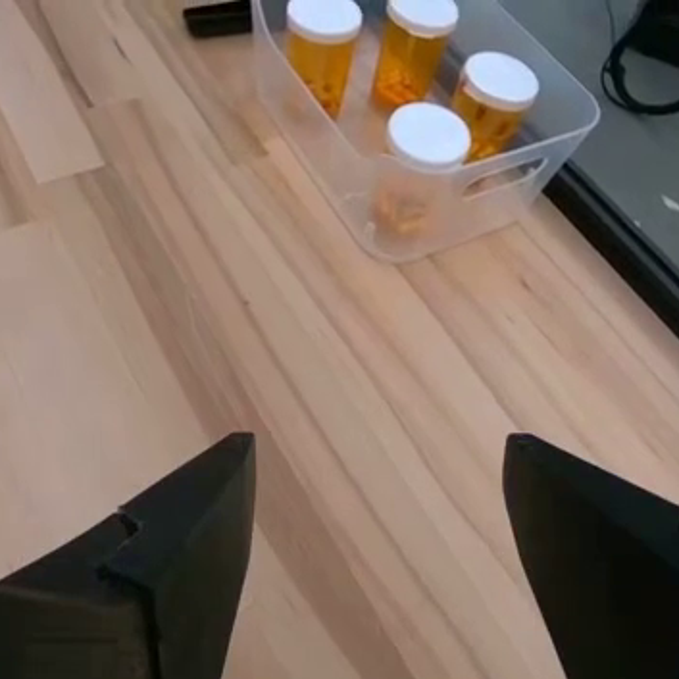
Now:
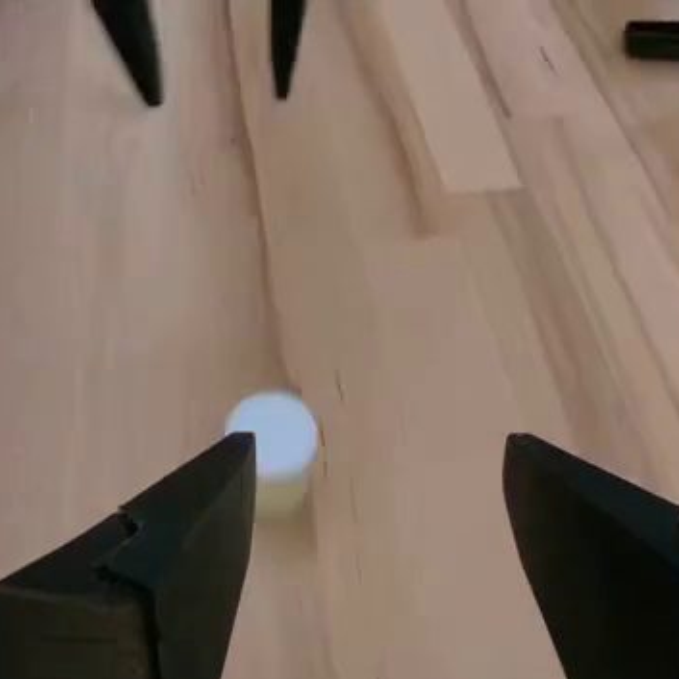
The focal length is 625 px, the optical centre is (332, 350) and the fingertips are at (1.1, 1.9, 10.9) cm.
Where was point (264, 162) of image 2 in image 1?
out of view
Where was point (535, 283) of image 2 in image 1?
[124, 240]
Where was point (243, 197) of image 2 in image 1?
out of view
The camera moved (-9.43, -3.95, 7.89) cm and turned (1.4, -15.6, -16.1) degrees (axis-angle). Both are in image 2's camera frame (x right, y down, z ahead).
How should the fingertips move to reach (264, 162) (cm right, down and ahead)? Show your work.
Match in image 1: out of view, so can't triangulate
Depth ≈ 31.7 cm
Right of the camera = (x − centre x) × depth / focal length = (264 − 332) × 31.7 / 625 = -3.4 cm
Down from the camera = (y − centre y) × depth / focal length = (162 − 350) × 31.7 / 625 = -9.5 cm
From the fingertips = (right, down, depth) − fingertips = (-3.4, -9.5, 31.7) − (1.1, 1.9, 10.9) = (-4.5, -11.4, 20.8) cm
Between the fingers? no
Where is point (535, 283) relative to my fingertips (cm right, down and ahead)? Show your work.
Match in image 1: (124, 240)
Lens distortion: small
With the camera's turn undone = (124, 240) rotated by (-1.4, 15.6, 16.1) degrees = (334, 232)
Disparity in x = 334 − 535 = -201 px
Pixels from centre = 334 − 332 = 2 px
Depth = (focal length × move right − pixels from centre × move ahead) / disparity = (625 × (-9.43) − 2 × 7.89) / (-201) = (-5893.75 − 15.78) / (-201) = -5909.53 / (-201) = 29.4 cm
Right of the camera = (x − centre x) × depth / focal length = (535 − 332) × 29.4 / 625 = 9.5 cm
Down from the camera = (y − centre y) × depth / focal length = (283 − 350) × 29.4 / 625 = -3.2 cm
From the fingertips = (right, down, depth) − fingertips = (9.5, -3.2, 29.4) − (1.1, 1.9, 10.9) = (8.4, -5.1, 18.5) cm
Between the fingers? no
